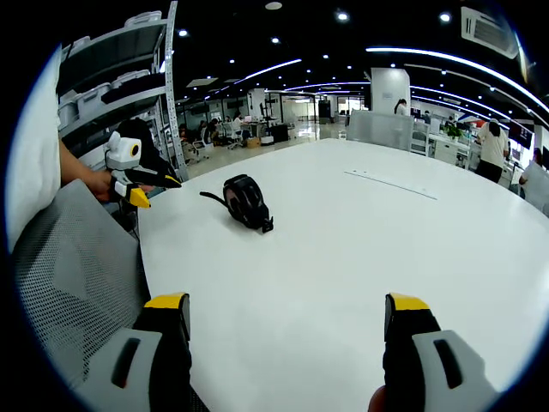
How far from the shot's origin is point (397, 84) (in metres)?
3.548

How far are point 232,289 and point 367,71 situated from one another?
6.458 meters

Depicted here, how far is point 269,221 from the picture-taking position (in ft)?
1.020

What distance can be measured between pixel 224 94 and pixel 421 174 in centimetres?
651.0

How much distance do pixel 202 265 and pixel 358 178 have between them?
45.0 cm

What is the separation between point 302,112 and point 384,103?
2689 millimetres

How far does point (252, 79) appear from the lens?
5026 millimetres

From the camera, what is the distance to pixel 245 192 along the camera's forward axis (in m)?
0.296

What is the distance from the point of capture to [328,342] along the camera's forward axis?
142mm

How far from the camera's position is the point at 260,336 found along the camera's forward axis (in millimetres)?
154

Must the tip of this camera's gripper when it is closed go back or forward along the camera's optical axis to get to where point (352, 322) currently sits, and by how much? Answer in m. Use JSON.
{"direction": "forward", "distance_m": 0.031}

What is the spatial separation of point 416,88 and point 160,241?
7.421 meters

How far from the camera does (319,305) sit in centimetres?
18.2

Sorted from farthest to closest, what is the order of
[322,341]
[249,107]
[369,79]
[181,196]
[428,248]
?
[249,107] > [369,79] > [181,196] > [428,248] > [322,341]

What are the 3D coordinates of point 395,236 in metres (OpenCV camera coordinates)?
(0.191, 0.044, 0.264)

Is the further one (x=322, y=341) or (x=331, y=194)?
(x=331, y=194)

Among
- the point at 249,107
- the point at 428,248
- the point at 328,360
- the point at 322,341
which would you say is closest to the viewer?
the point at 328,360

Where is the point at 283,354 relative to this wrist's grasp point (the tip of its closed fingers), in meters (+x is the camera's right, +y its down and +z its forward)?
(-0.003, 0.077, 0.010)

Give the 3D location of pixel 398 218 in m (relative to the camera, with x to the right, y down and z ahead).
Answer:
(0.229, 0.016, 0.307)

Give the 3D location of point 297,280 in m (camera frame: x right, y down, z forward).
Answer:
(0.019, 0.088, 0.218)

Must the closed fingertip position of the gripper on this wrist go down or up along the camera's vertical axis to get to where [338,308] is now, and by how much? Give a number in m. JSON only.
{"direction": "down", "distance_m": 0.047}

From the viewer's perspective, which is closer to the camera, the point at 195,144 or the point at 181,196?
the point at 181,196

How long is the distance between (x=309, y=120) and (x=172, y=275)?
5.970m

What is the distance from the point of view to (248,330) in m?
0.160

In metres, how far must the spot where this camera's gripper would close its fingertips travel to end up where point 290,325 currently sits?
0.071

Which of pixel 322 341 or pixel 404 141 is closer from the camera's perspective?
pixel 322 341

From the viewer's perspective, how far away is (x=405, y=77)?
3.321 meters
